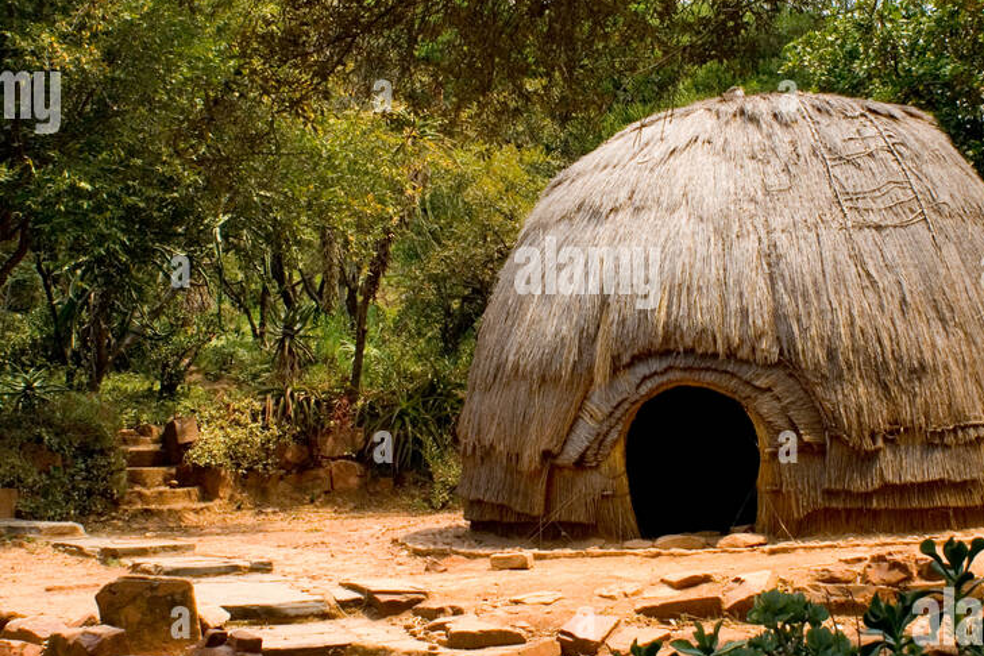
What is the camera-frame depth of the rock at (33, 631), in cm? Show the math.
Edge pixels: (0, 636), (66, 625)
True span parallel to the image plane ≈ 38.6 cm
Span in the image = sqrt((66 - 0)^2 + (636 - 625)^2) = 67 px
Focal length ≈ 1260 px
Distance = focal length * true span / span in the image = 1260 * 38.6 / 67 = 725.9 cm
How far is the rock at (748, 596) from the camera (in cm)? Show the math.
Edge pixels: (724, 614), (768, 571)
True span parallel to the image plane ≈ 35.7 cm
Span in the image = sqrt((768 - 724)^2 + (614 - 571)^2) = 62 px
Distance = focal length * true span / span in the image = 1260 * 35.7 / 62 = 725.5 cm
